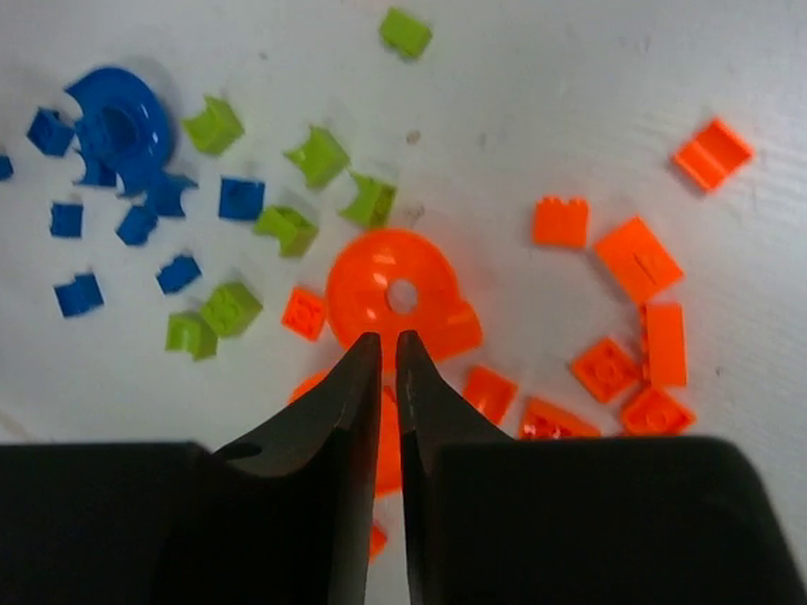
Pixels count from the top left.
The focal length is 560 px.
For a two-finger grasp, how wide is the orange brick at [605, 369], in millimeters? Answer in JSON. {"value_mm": 17}
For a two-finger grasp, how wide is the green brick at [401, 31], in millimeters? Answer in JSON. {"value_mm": 11}
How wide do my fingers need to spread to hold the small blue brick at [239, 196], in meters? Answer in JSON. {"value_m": 0.016}
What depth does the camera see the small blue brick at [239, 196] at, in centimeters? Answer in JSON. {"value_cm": 21.1}
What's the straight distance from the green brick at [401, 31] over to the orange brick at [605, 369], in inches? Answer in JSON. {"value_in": 5.2}
